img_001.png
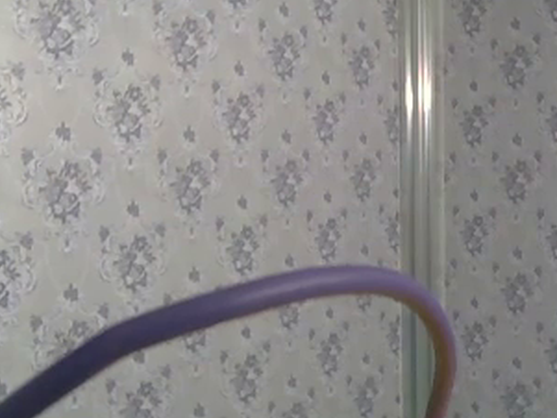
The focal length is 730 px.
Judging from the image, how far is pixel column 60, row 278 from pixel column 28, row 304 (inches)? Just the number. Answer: 1.2
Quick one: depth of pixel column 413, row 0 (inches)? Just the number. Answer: 33.6
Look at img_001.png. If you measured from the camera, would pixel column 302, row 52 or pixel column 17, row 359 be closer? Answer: pixel column 17, row 359
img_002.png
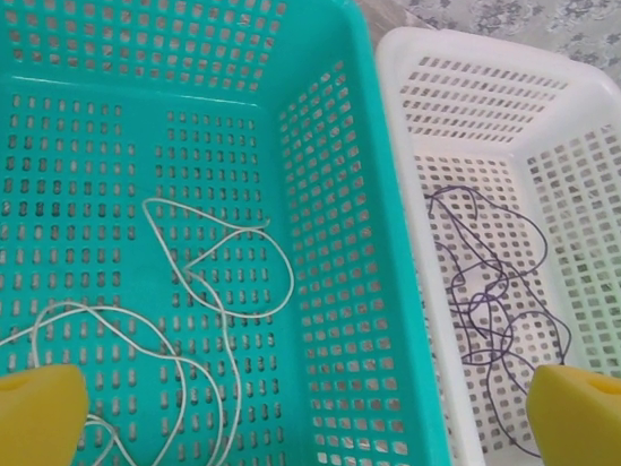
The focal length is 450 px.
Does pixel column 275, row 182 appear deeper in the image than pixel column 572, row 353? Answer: no
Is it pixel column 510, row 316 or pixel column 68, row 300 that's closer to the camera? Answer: pixel column 68, row 300
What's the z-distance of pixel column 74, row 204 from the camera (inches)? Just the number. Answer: 10.9
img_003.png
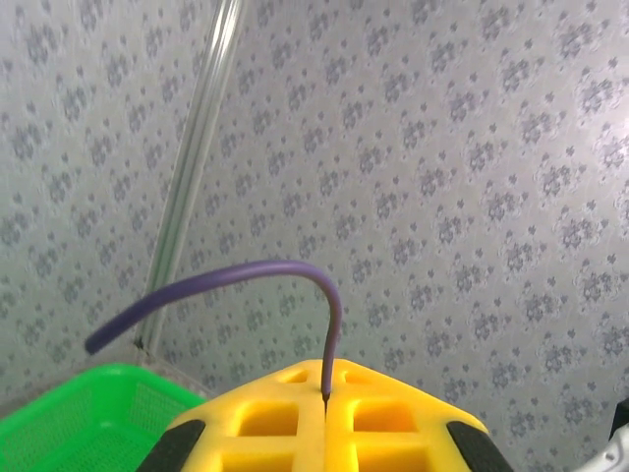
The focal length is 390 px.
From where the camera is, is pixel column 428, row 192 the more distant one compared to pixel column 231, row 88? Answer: no
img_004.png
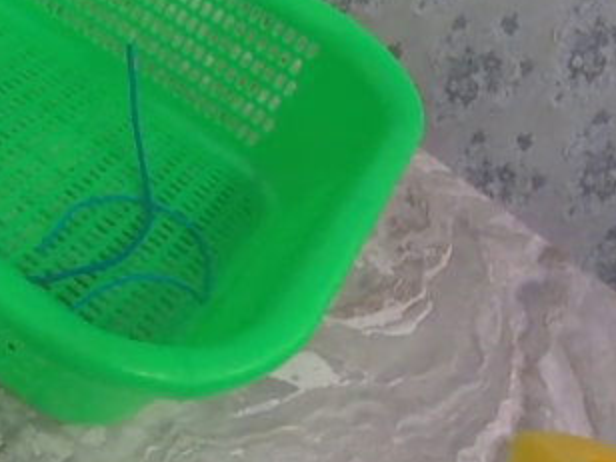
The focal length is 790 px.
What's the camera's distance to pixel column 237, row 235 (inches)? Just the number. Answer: 15.9
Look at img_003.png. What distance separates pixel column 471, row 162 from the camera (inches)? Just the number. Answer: 24.7
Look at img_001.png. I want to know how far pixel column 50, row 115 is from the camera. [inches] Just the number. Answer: 24.0
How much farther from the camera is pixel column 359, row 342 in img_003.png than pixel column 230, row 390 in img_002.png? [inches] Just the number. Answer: 17.9
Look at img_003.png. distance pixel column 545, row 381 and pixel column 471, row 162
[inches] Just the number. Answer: 14.8
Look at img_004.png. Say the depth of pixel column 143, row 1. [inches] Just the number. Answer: 16.8
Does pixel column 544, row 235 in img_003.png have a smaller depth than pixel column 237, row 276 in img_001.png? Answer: yes
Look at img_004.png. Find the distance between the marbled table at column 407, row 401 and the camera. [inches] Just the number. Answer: 15.3
